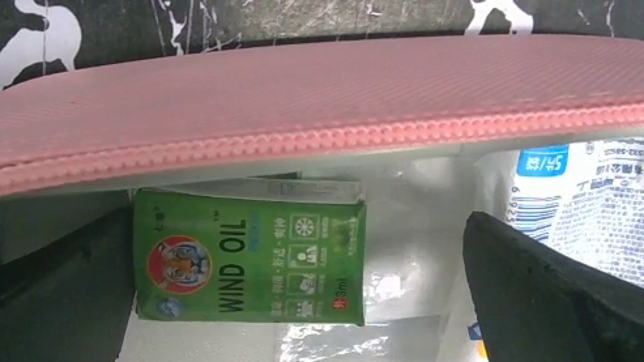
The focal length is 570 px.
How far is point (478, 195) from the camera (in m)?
0.161
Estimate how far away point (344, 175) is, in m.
0.152
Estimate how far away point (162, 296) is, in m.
0.139
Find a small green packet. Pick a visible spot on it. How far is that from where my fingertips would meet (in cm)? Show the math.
Where the fingertips would meet: pixel (300, 224), depth: about 14.9 cm
Small green packet: pixel (248, 243), depth: about 13.8 cm
Forward = object depth - fingertip depth = 13.8 - 14.9 = -1.1 cm
Right of the fingertips: about -1.2 cm
Down from the fingertips: about 0.3 cm
Total distance = sqrt(forward^2 + right^2 + down^2) = sqrt((-1.1)^2 + (-1.2)^2 + 0.3^2) = 1.7 cm
